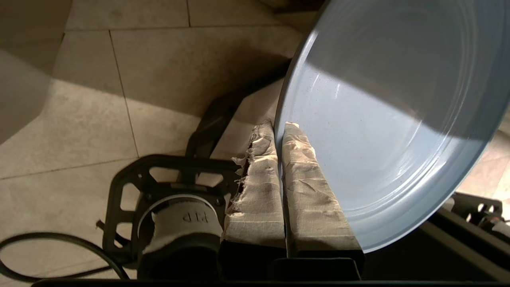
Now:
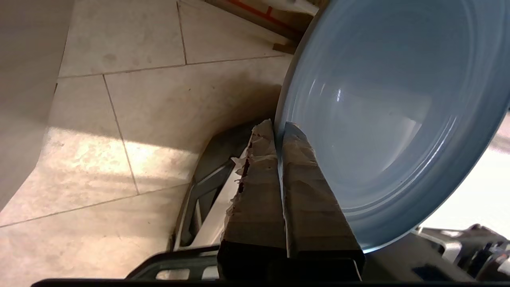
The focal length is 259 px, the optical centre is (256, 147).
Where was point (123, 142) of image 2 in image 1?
[126, 100]
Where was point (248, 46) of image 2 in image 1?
[250, 12]
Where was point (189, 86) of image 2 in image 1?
[192, 49]
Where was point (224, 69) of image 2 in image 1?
[227, 35]
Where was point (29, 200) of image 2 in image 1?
[32, 153]
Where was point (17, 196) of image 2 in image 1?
[20, 148]
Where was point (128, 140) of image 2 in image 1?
[131, 100]
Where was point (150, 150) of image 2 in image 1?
[151, 112]
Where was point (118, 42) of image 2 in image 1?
out of view
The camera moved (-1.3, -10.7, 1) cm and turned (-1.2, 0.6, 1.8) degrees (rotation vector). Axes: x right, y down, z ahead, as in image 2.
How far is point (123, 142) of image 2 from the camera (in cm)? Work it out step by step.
Match in image 1: (126, 100)
Lens distortion: small
Corrected for the turn = (126, 100) rotated by (1.2, -0.6, -1.8) degrees = (121, 98)
Shift in y = 98 − 142 = -44 px
Pixels from centre = 98 − 147 = -49 px
Depth = (focal length × move down − pixels from centre × move ahead) / shift = (259 × (-10.7) − (-49) × 1) / (-44) = (-2771.3 − (-49)) / (-44) = -2722.3 / (-44) = 61.9 cm
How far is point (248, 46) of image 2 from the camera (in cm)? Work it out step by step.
Match in image 1: (250, 12)
Lens distortion: small
Corrected for the turn = (250, 12) rotated by (1.2, -0.6, -1.8) degrees = (243, 5)
Shift in y = 5 − 46 = -41 px
Pixels from centre = 5 − 147 = -142 px
Depth = (focal length × move down − pixels from centre × move ahead) / shift = (259 × (-10.7) − (-142) × 1) / (-41) = (-2771.3 − (-142)) / (-41) = -2629.3 / (-41) = 64.1 cm
